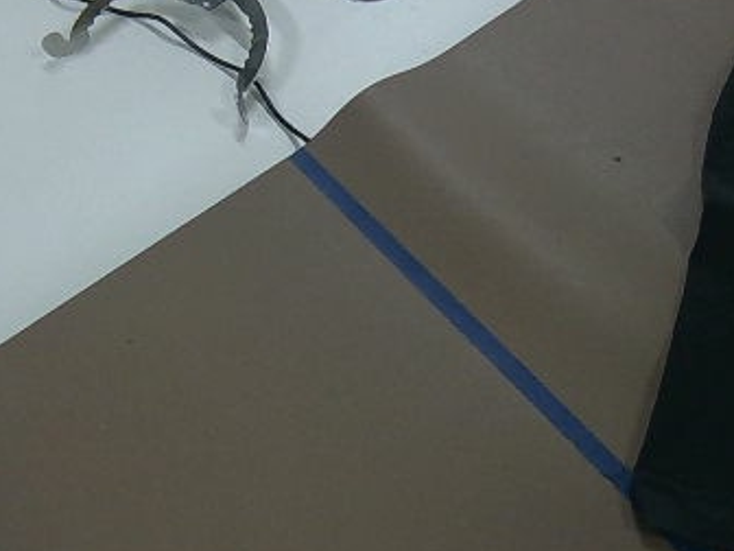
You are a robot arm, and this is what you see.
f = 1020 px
Please compare the surface at (588, 536) and the surface at (588, 130) and say which is nearer to the camera. Answer: surface at (588, 536)
Depth of the surface at (687, 280) from the viewer (millimeters)? Just the number. Answer: 480
The surface at (599, 259) nearer to the lens than the surface at (671, 506)? Answer: nope
the depth at the surface at (638, 130) (millimeters)? Just the number. Answer: 530
What depth would a depth sensor at the camera report for the surface at (354, 116) (millimeters)? Just the number. Answer: 543
